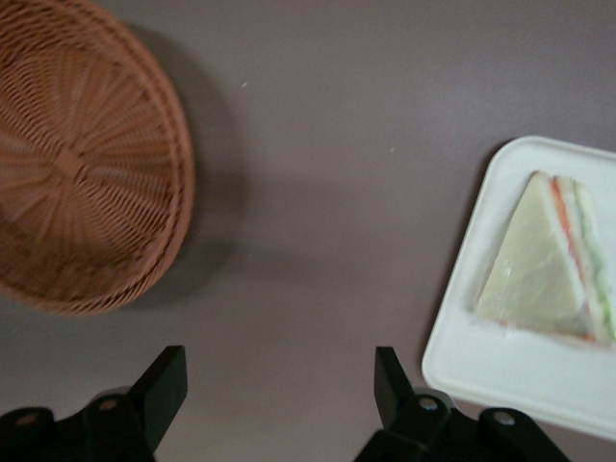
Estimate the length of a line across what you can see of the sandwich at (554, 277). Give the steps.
True size: about 14.3 cm
Edge pixels: (543, 331), (574, 180)
Apparent size = sqrt((574 - 543)^2 + (331 - 180)^2) = 154 px
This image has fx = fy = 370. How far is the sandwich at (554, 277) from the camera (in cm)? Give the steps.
Distance = focal length * true size / apparent size = 370 * 14.3 / 154 = 34.4 cm
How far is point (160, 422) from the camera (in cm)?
12.6
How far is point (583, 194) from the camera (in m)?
0.33
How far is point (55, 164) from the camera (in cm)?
37.7
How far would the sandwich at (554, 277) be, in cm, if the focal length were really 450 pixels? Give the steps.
Distance = focal length * true size / apparent size = 450 * 14.3 / 154 = 41.8 cm
